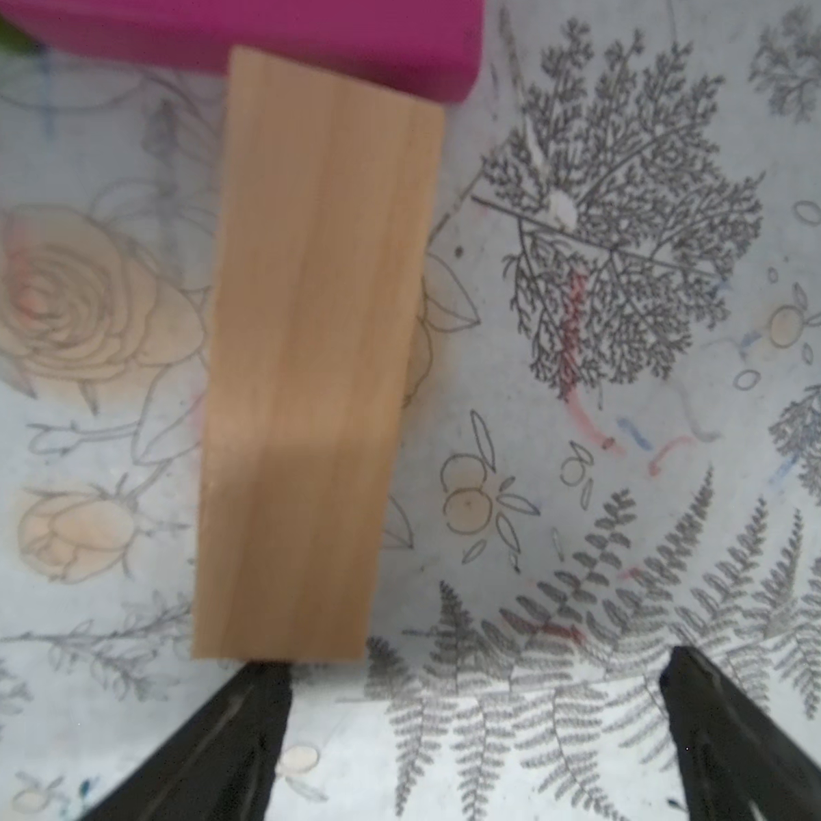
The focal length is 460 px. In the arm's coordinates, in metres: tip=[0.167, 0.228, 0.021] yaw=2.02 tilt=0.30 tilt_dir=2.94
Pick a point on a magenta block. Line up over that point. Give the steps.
Magenta block: pixel (254, 27)
Where the gripper would land: (471, 632)
Error right in the picture ≈ -0.032 m
Error up in the picture ≈ 0.102 m
Picture right, in the arm's axes = (cos(yaw), sin(yaw)) = (cos(2.02), sin(2.02)) = (-0.434, 0.901)
Picture up, in the arm's axes = (-sin(yaw), cos(yaw)) = (-0.901, -0.434)
Move = error right · picture right + error up · picture up = -0.032 · (-0.434, 0.901) + 0.102 · (-0.901, -0.434) = (-0.078, -0.073) m
Target = tip + move = (0.167, 0.228) + (-0.078, -0.073) = (0.089, 0.155) m
Length of the move = √((-0.078)² + (-0.073)²) = 0.107 m
Already lined up (within 0.02 m)? 0.107 ≥ 0.02, so no
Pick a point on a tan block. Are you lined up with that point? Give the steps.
Tan block: pixel (318, 356)
Where the gripper would land: (471, 632)
Error right in the picture ≈ -0.028 m
Error up in the picture ≈ 0.062 m
Picture right, in the arm's axes = (cos(yaw), sin(yaw)) = (cos(2.02), sin(2.02)) = (-0.434, 0.901)
Picture up, in the arm's axes = (-sin(yaw), cos(yaw)) = (-0.901, -0.434)
Move = error right · picture right + error up · picture up = -0.028 · (-0.434, 0.901) + 0.062 · (-0.901, -0.434) = (-0.044, -0.052) m
Target = tip + move = (0.167, 0.228) + (-0.044, -0.052) = (0.123, 0.176) m
Length of the move = √((-0.044)² + (-0.052)²) = 0.068 m
Lined up (within 0.02 m)? 0.068 ≥ 0.02, so no
